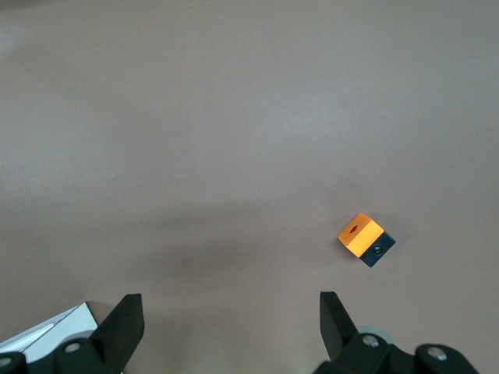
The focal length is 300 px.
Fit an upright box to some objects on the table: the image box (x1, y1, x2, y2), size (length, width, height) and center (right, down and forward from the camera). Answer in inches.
- orange and black block: [338, 213, 395, 267]; [2.9, 2.8, 2.9]; [9.0, 4.0, 23.9] in

